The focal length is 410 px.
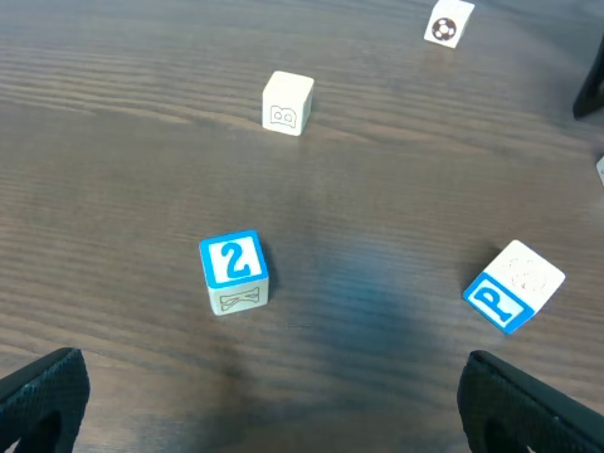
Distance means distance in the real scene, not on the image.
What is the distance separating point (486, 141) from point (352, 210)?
0.418 feet

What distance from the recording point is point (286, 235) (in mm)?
249

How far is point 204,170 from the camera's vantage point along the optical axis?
0.903 feet

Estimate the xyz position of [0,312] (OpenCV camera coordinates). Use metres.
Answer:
(-0.161, 0.046, 0.204)

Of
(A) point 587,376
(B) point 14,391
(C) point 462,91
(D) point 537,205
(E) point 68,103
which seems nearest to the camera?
(B) point 14,391

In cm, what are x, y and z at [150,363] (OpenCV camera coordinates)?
(-7.6, 6.8, 19.7)

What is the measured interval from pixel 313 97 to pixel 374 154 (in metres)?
0.075

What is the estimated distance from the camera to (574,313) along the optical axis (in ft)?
0.774

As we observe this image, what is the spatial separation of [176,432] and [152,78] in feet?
0.891

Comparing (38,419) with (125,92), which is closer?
(38,419)

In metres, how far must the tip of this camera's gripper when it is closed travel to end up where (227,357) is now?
0.116

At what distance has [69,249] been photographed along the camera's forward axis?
0.230 m

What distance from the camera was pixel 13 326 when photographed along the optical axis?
7.90 inches

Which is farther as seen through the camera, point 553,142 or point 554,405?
point 553,142

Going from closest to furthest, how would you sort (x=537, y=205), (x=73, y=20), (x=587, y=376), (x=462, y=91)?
(x=587, y=376) → (x=537, y=205) → (x=462, y=91) → (x=73, y=20)

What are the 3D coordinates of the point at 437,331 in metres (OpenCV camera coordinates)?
(0.071, 0.056, 0.222)

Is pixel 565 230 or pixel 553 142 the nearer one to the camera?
pixel 565 230

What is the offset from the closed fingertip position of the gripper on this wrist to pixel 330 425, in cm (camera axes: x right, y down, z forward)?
(2.1, 5.8, 9.5)

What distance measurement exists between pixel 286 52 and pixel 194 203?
186 millimetres

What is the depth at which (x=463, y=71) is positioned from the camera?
36.9 cm

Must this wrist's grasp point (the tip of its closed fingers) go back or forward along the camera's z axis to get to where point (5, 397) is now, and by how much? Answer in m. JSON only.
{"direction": "back", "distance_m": 0.030}

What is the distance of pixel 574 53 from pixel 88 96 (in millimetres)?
434

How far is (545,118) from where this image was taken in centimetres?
33.7

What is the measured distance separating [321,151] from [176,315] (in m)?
0.152

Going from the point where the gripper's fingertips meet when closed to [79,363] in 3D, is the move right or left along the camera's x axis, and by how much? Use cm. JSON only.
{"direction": "left", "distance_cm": 4.3}

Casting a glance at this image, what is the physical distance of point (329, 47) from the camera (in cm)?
37.6

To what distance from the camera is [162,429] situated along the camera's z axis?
0.181 m
